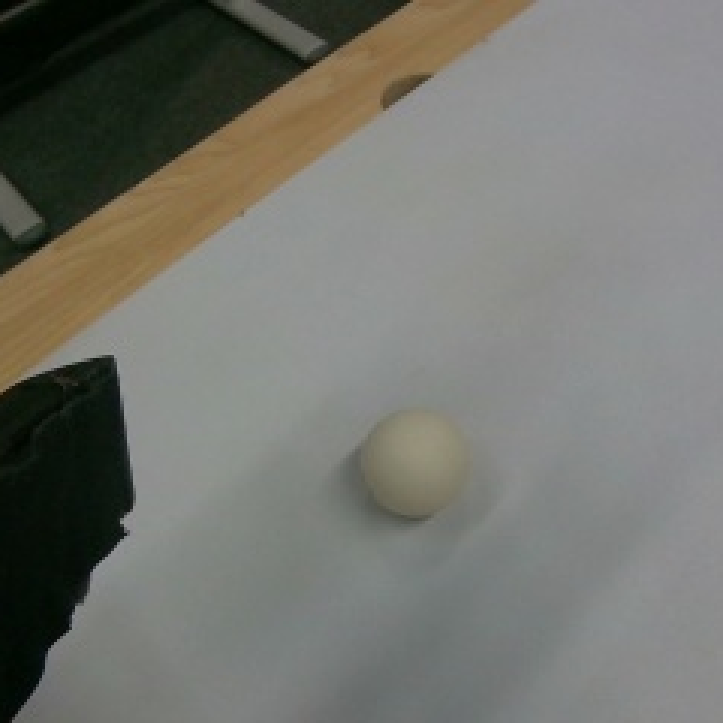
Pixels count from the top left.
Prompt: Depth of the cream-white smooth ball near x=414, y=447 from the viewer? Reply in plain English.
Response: The depth of the cream-white smooth ball near x=414, y=447 is 9.1 in.

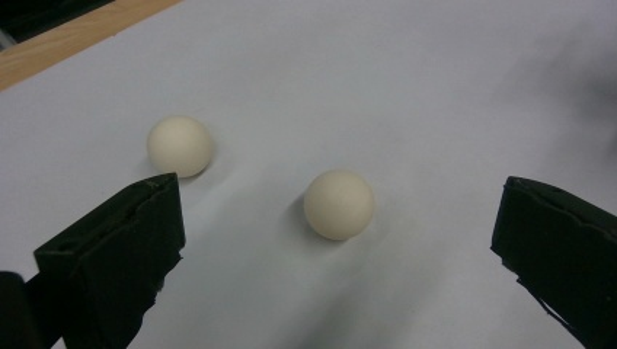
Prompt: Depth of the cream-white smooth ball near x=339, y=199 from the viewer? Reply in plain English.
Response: The depth of the cream-white smooth ball near x=339, y=199 is 6.5 in.

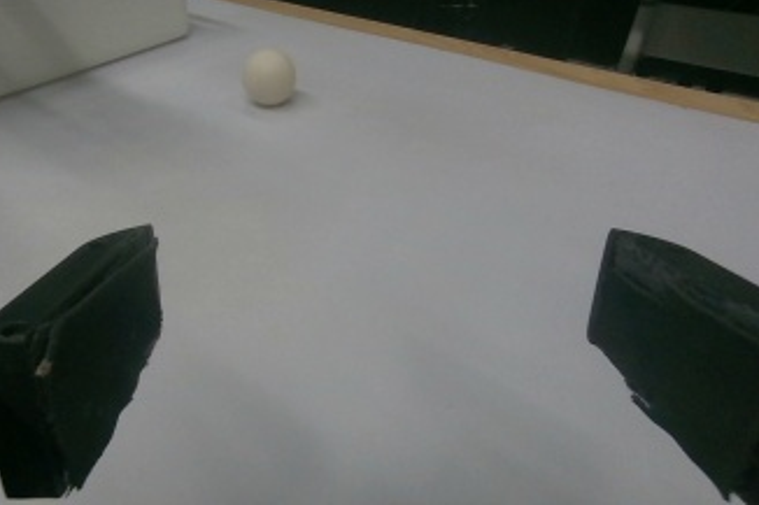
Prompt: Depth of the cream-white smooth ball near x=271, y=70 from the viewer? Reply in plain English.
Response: The depth of the cream-white smooth ball near x=271, y=70 is 14.0 in.

